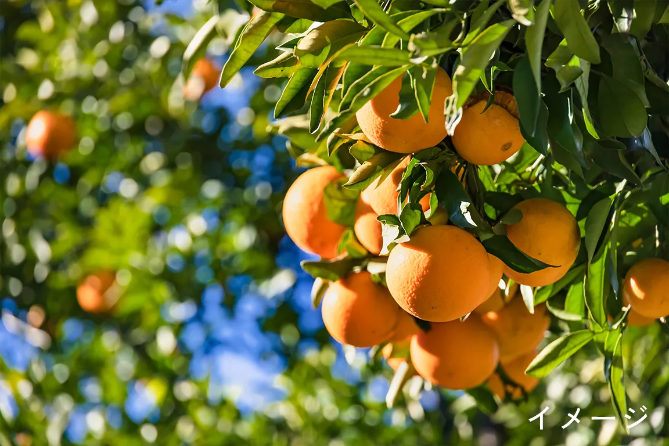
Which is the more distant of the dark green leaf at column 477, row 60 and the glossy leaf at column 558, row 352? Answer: glossy leaf
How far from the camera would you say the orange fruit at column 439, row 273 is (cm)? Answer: 87.8
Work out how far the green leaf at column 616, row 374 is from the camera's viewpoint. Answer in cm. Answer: 98.0
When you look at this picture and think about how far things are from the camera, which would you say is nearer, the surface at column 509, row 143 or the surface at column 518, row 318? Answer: surface at column 509, row 143
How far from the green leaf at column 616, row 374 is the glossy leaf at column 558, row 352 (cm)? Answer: 5.2
